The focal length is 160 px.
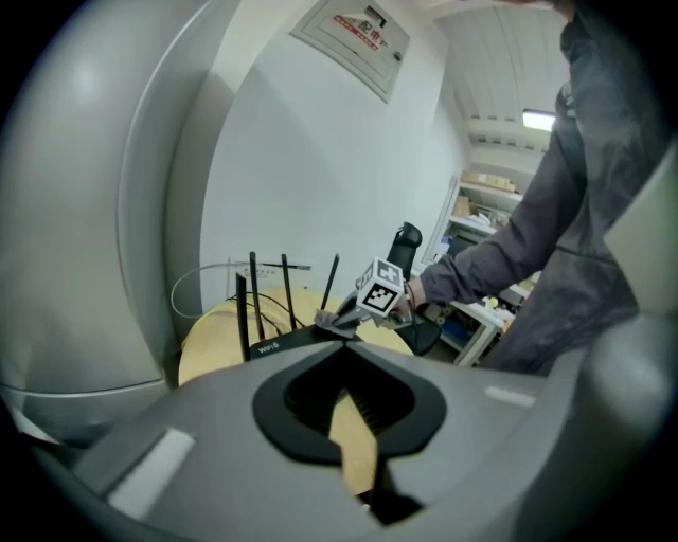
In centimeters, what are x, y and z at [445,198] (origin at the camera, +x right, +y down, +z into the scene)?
(124.3, -84.8, 162.8)

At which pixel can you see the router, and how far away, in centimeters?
[278,344], 28.7 centimeters

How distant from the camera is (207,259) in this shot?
40.9 cm

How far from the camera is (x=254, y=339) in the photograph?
1.070 feet

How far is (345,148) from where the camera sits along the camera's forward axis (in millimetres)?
518

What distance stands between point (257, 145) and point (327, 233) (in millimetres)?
396

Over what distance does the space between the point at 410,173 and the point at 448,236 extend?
141.2 centimetres

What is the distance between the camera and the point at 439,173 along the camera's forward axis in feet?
4.364

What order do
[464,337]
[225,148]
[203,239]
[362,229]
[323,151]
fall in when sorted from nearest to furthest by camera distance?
[225,148]
[203,239]
[323,151]
[362,229]
[464,337]

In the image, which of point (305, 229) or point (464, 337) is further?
point (464, 337)

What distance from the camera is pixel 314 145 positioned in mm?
451

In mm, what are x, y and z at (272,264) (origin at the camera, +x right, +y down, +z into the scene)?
(-246, -17, 544)

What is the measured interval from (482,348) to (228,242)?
6.227ft

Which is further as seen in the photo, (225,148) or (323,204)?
(323,204)

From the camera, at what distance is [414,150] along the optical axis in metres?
0.719

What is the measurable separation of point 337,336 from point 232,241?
0.419 m

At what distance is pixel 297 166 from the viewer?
17.95 inches

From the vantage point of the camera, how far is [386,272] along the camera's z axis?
290mm
